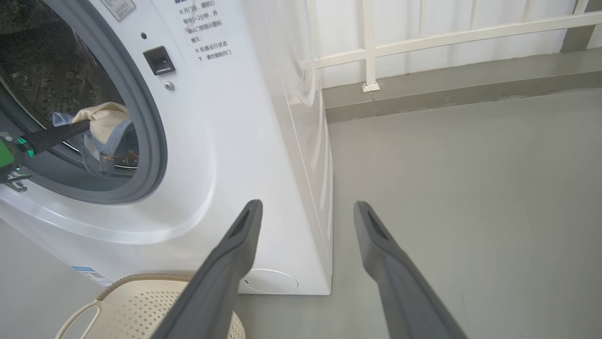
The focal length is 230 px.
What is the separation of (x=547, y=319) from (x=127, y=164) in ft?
2.224

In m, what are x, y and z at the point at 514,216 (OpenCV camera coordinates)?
(0.464, 0.101, 0.484)

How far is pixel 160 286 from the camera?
0.439 metres

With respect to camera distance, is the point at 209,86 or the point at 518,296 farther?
the point at 518,296

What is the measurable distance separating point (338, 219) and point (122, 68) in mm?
517

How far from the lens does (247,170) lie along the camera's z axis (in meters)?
0.253

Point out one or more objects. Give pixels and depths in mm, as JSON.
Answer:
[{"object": "washing machine", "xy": [226, 156], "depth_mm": 243}, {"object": "basket", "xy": [136, 301], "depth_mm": 453}, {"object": "garment", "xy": [108, 117], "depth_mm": 286}]

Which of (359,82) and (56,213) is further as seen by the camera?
(359,82)

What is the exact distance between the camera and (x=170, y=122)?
9.68 inches

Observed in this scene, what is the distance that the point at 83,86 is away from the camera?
514 millimetres

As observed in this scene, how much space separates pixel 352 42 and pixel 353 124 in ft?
1.041

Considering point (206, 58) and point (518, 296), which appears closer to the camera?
point (206, 58)

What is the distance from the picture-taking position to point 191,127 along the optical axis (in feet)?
0.805

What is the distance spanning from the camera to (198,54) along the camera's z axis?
17.9 centimetres

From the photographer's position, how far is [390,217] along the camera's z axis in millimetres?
562

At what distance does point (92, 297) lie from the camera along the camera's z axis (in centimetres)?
57.3

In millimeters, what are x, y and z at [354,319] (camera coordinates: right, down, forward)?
(97, 269, 411)

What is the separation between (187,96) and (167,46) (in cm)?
4.5
